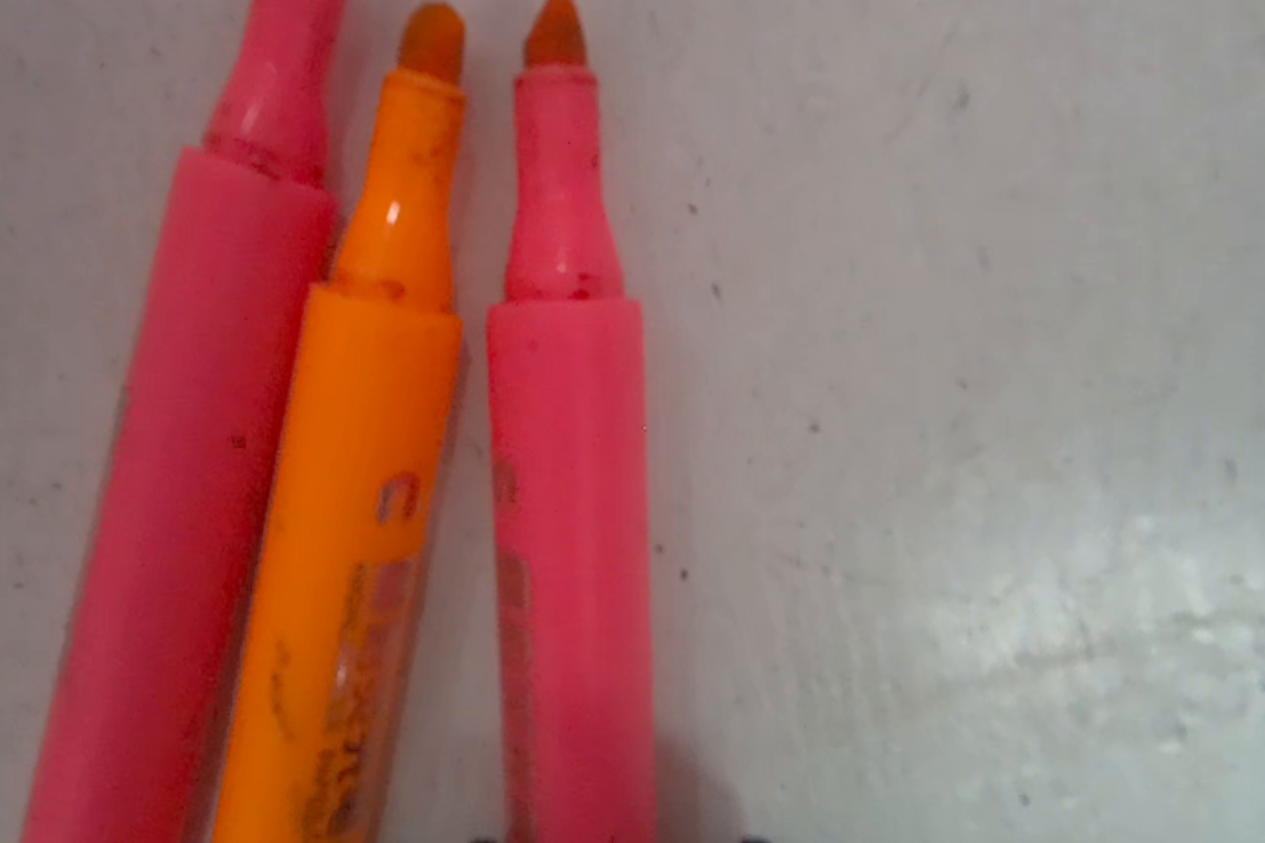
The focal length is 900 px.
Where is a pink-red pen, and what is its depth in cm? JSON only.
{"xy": [565, 330], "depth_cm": 8.0}
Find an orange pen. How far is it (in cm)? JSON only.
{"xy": [378, 363], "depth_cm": 8.1}
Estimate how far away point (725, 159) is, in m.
0.089
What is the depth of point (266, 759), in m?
0.084
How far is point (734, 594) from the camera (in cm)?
9.4
